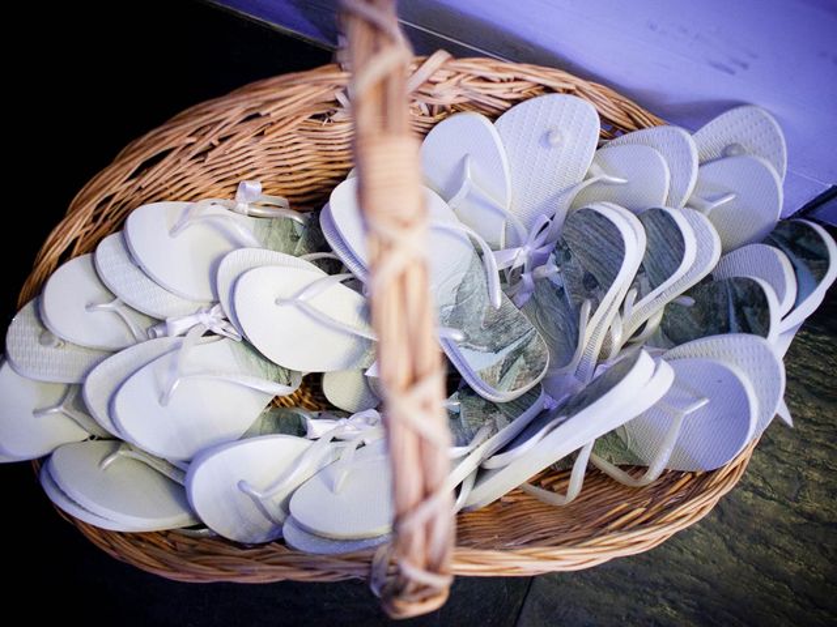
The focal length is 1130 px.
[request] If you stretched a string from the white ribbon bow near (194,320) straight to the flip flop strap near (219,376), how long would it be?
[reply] About 5.2 cm
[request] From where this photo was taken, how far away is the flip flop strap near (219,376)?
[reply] About 92.0 cm
